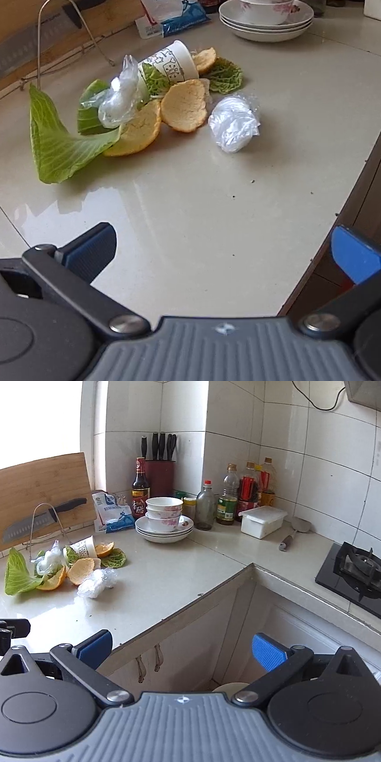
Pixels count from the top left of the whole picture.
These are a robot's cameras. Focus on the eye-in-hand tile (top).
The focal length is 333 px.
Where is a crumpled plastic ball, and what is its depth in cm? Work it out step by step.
Pixel: (233, 124)
Edge pixels: (214, 138), (252, 107)
Apparent size = √((252 - 214)² + (138 - 107)²) = 49 px
Actual size ≈ 5.3 cm
Depth = focal length · actual size / apparent size = 333 · 5.3 / 49 = 36.0 cm
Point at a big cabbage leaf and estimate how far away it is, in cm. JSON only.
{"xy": [59, 138], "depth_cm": 37.0}
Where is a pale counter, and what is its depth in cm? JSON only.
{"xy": [184, 204], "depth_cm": 32.2}
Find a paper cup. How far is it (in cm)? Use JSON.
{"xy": [170, 64], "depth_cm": 42.2}
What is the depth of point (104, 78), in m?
0.512
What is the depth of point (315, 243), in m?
0.284
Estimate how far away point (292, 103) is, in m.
0.444
